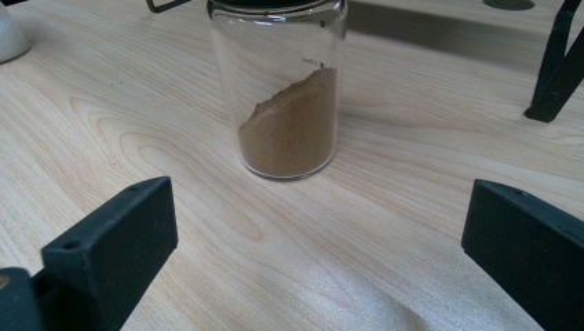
Input: Verify: the spot at (283, 159) has smaller depth from the camera than the spot at (350, 258). Yes or no?
Output: No
Input: What's the camera depth reading for the spot at (526, 134) (centimeters)?
Output: Approx. 24.7 cm
Input: How far back is the spot at (338, 142) relative to the spot at (393, 185), as seen by the camera (centimeters)?
Output: Approx. 3.6 cm
Input: How much distance lies between the spot at (283, 159) and the spot at (350, 258), point to point (centimeters)?
Output: Approx. 8.0 cm
Input: How far would I have to move to get from the spot at (526, 134) to the spot at (256, 179) in a straight line (centimeters)?
Output: Approx. 22.6 cm
